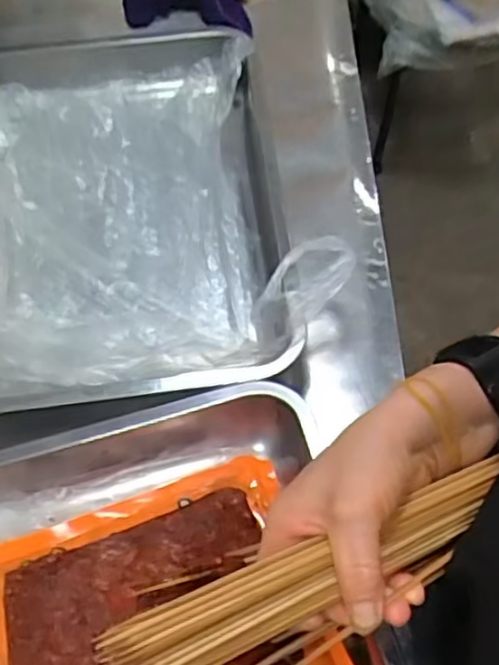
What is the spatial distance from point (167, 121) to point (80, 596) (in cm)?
44.2

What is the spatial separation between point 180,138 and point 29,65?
6.31 inches

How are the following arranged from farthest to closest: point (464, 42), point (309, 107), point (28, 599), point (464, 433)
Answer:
point (464, 42)
point (309, 107)
point (28, 599)
point (464, 433)

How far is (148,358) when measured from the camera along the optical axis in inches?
20.05

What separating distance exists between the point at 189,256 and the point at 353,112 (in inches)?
9.45

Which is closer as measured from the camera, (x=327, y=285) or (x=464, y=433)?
(x=464, y=433)

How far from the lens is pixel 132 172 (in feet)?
2.112

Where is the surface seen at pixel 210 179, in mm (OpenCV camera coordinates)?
(-32, -128, 618)

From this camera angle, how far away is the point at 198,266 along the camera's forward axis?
570 millimetres

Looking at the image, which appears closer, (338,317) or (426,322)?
(338,317)

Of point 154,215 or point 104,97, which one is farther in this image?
point 104,97

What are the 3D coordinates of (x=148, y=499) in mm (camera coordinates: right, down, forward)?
(-68, 114, 477)

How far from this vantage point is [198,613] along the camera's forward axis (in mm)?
317

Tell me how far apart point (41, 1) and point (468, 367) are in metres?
0.654

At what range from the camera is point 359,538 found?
1.043 ft

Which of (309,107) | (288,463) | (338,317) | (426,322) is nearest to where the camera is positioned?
(288,463)

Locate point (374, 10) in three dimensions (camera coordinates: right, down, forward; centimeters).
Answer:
(23.5, -59.5, 137.1)

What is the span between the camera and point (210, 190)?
60.7 cm

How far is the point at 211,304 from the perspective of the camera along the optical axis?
554 millimetres

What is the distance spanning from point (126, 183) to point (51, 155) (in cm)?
7.8

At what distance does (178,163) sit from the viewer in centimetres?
64.3

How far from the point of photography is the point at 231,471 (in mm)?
483

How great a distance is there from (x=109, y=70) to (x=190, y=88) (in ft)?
0.271
